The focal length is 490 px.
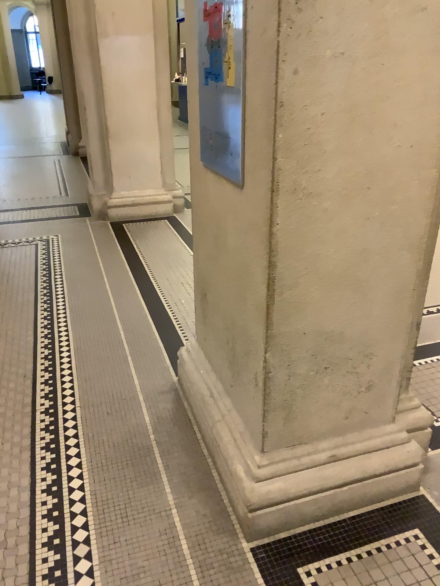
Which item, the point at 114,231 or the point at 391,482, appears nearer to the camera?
the point at 391,482

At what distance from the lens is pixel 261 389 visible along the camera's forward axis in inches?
64.6

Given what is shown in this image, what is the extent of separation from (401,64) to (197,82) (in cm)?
80

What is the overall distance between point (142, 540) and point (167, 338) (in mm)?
1382

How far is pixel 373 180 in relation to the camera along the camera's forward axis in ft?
4.58

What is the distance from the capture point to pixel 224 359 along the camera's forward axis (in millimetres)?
1968

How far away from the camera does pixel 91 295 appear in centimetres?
352

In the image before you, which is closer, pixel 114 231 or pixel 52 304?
pixel 52 304

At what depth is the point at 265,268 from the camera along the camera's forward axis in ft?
4.79

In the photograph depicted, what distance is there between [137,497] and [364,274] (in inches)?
47.1

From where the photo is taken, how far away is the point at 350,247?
1.47m

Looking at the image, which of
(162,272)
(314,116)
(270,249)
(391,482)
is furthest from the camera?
(162,272)

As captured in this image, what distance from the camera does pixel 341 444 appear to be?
177 centimetres

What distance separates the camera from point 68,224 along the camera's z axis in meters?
4.97

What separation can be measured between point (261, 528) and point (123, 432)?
0.78 m

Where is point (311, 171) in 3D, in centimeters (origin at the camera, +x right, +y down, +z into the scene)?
(25, -31, 133)

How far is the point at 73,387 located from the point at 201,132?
1.46 meters

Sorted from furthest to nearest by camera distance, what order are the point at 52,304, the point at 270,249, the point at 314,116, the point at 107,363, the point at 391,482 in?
the point at 52,304, the point at 107,363, the point at 391,482, the point at 270,249, the point at 314,116

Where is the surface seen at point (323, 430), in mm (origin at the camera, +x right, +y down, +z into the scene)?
(373, 515, 1746)

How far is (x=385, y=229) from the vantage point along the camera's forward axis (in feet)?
4.87

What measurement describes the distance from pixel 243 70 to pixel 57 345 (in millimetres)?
2081

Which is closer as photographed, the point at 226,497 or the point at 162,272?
the point at 226,497

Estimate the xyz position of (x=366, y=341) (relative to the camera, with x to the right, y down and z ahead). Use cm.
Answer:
(50, 18, 165)
